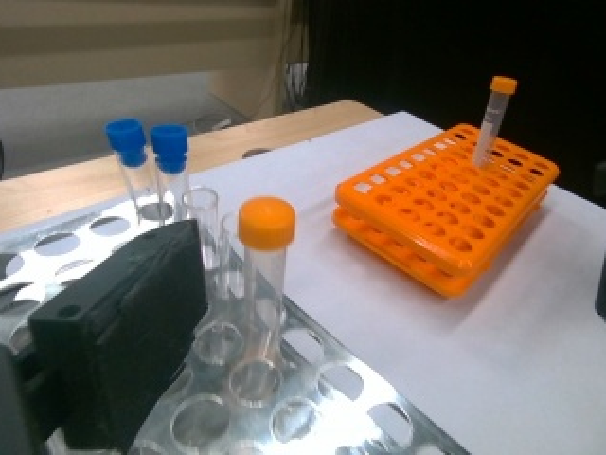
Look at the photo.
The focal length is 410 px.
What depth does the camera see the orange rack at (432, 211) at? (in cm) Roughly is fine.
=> 32 centimetres
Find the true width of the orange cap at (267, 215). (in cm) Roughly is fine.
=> 2 centimetres
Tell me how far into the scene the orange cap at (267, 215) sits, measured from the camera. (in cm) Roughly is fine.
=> 15 centimetres
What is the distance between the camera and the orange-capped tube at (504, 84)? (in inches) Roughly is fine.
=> 14 inches
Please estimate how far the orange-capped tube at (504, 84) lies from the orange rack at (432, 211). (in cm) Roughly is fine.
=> 14 centimetres
